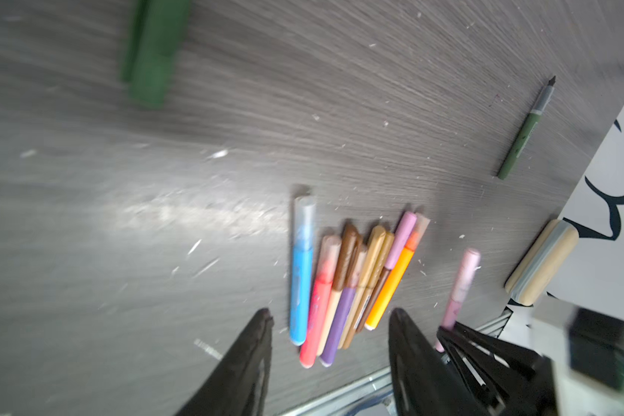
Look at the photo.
[request] Figure out whether the dark green pen at (532,120) lies left or right of the hand.
[reply] Right, judging by the image.
[request] What advance is still needed to bring the fingertips level with the dark green pen at (532,120)?
[reply] Roughly 23.2 centimeters ahead of the tips.
